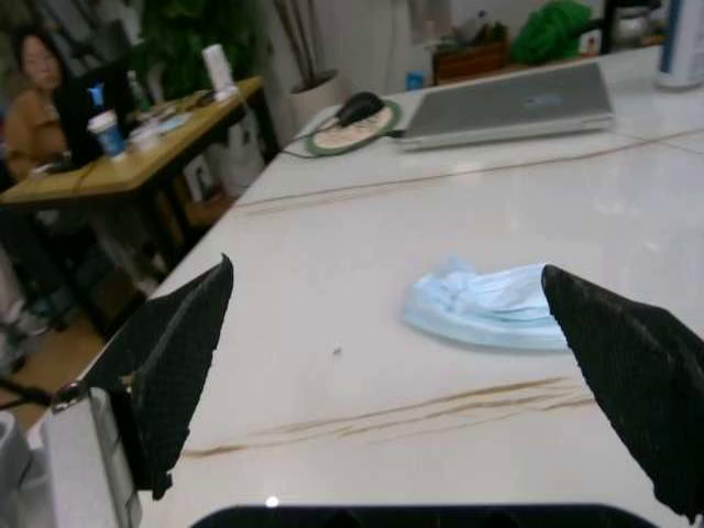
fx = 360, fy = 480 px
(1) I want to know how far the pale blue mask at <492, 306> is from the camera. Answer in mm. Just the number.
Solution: 338
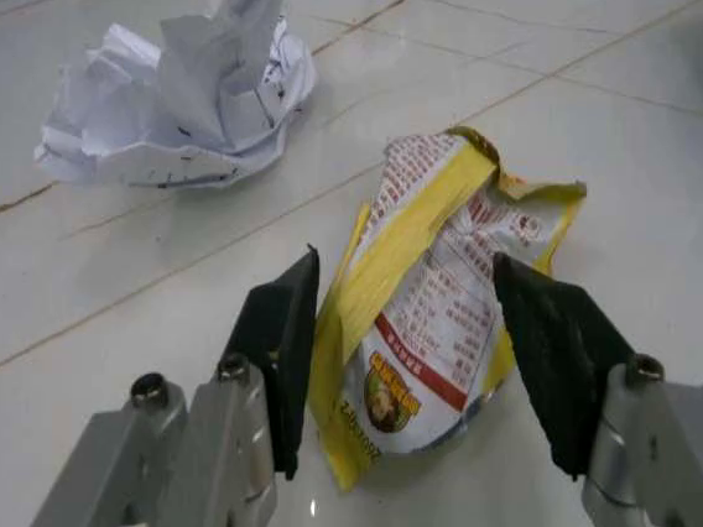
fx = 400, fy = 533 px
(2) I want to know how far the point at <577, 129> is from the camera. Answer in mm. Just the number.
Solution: 177
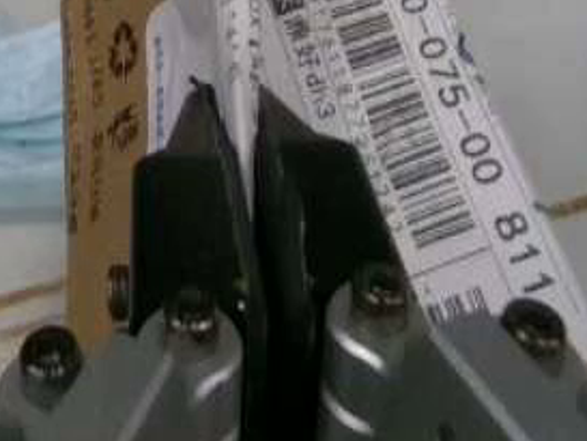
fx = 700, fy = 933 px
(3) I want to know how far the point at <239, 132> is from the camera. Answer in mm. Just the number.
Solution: 121
